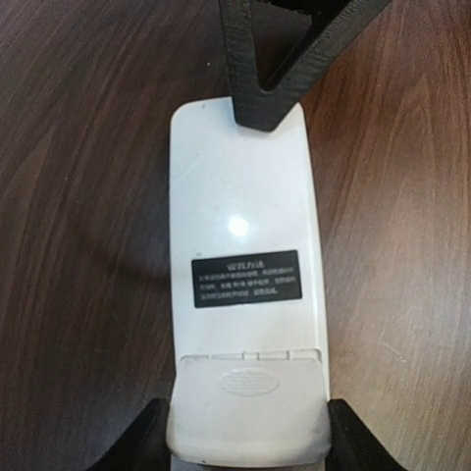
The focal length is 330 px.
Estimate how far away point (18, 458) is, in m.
0.119
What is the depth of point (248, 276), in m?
0.111
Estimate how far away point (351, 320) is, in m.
0.123
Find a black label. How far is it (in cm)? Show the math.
Position in the image: (262, 277)
Opposite edges: (193, 284), (299, 274)
Size in pixels = √((299 - 193)² + (284 - 274)²) = 106 px
True size ≈ 3.6 cm
Depth = focal length × true size / size in pixels = 330 × 3.6 / 106 = 11.2 cm
